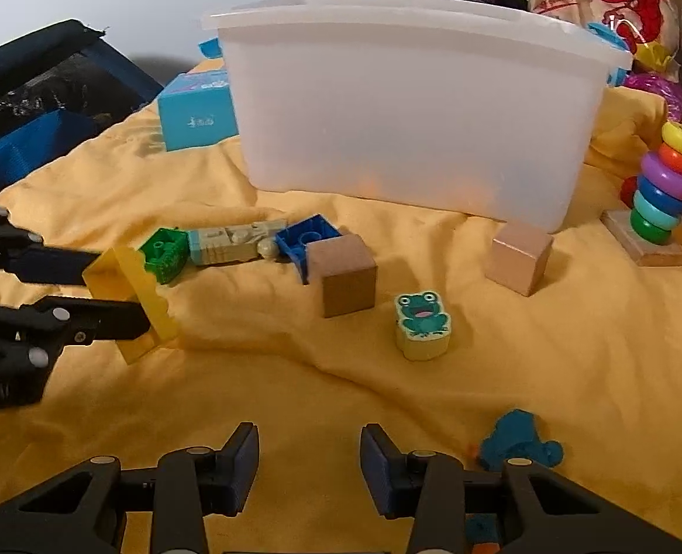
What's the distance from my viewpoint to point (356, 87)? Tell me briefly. 9.9 inches or so.
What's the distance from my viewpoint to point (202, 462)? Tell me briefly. 3.6 inches or so.
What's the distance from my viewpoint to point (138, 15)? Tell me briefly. 33.3 inches or so.
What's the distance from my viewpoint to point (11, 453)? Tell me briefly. 6.0 inches or so.
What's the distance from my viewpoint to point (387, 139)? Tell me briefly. 10.7 inches or so.
